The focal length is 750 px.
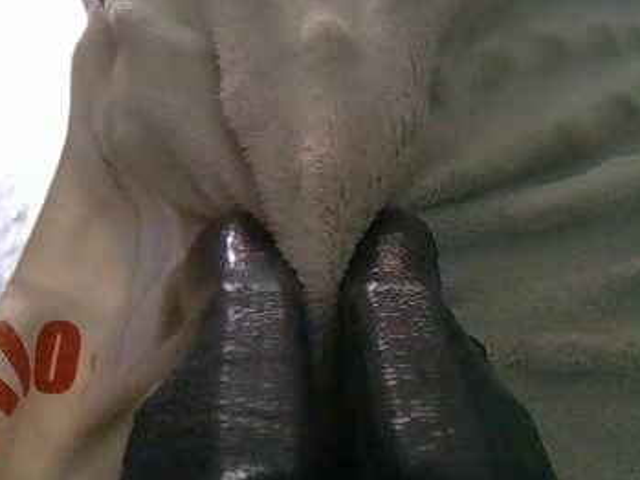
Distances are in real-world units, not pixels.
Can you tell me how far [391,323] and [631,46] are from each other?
0.098 metres

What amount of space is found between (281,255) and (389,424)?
0.078 feet

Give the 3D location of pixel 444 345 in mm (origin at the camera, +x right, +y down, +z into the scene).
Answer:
(11, 9, 68)

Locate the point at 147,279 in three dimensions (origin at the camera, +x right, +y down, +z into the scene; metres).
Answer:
(-0.026, 0.006, 0.113)

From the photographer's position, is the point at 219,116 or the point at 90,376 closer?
the point at 219,116

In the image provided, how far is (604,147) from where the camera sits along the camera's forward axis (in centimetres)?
12.4

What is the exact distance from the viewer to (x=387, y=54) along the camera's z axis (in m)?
0.101

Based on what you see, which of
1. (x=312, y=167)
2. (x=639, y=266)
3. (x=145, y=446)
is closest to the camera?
(x=145, y=446)

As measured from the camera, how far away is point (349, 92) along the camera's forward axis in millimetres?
95

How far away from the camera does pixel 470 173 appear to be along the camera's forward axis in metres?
0.111

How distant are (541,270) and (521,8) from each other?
0.165 ft

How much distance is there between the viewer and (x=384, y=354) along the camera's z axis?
6.7 cm

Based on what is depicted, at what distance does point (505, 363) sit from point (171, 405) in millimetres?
53

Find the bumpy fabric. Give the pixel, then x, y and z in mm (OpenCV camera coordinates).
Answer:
[303,54], at (-2, -25, 99)

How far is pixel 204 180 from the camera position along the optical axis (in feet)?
0.310

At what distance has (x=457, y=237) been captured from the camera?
0.351 feet

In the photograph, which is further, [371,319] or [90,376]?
[90,376]

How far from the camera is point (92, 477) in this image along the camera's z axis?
0.284 feet
